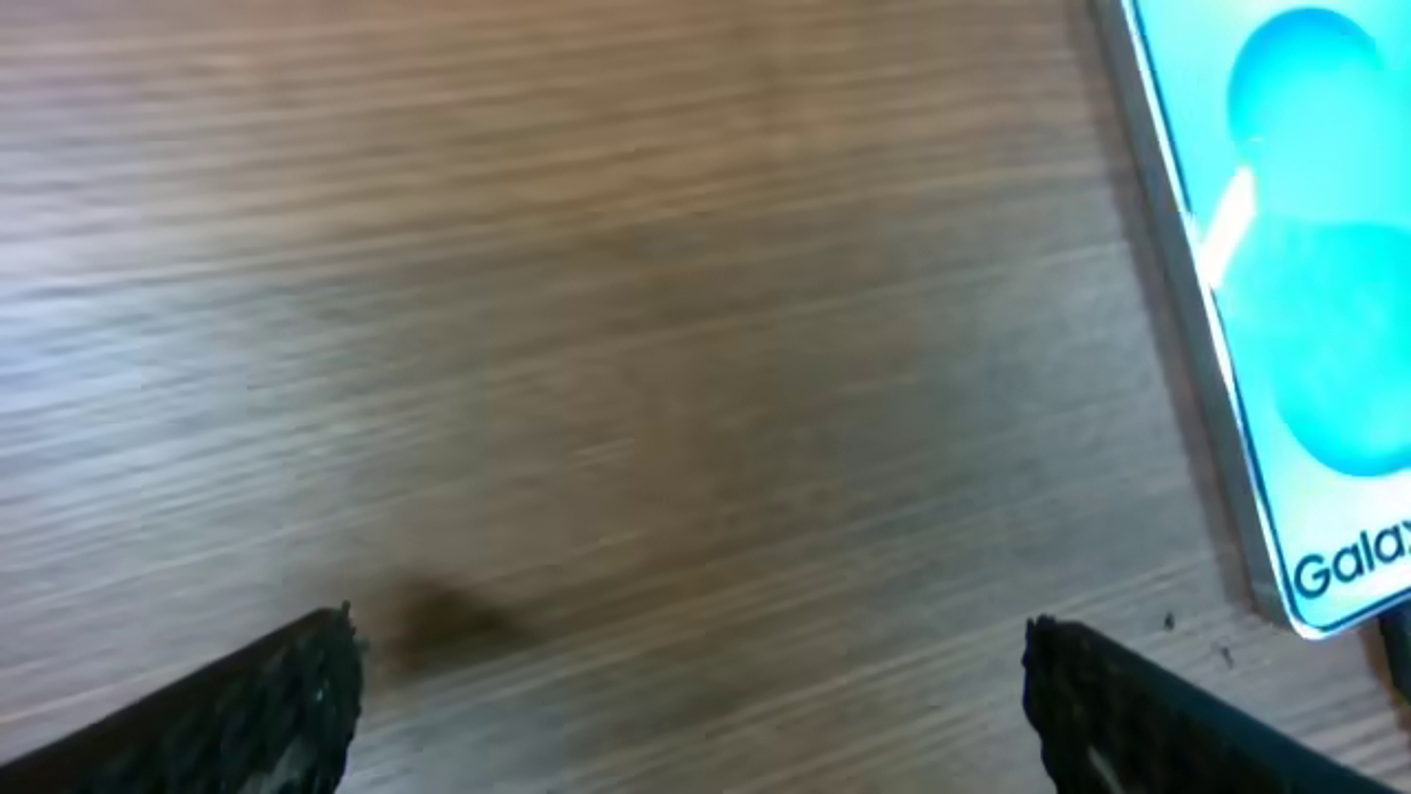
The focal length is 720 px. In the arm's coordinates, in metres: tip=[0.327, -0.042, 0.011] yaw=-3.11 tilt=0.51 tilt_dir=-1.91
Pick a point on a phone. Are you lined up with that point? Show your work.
Phone: pixel (1262, 84)
Spot straight below the gripper: (671, 603)
Gap right in the image ≈ 0.114 m
Gap up in the image ≈ 0.096 m
Image right, in the arm's axes = (cos(yaw), sin(yaw)) = (cos(-3.11), sin(-3.11)) = (-1.000, -0.032)
Image up, in the arm's axes = (-sin(yaw), cos(yaw)) = (0.032, -1.000)
Move = gap right × image right + gap up × image up = 0.114 × (-1.000, -0.032) + 0.096 × (0.032, -1.000) = (-0.111, -0.100) m
New position = tip + move = (0.327, -0.042) + (-0.111, -0.100) = (0.216, -0.142) m
Length of the move = √((-0.111)² + (-0.100)²) = 0.149 m
Lined up (within 0.02 m)? 0.149 ≥ 0.02, so no
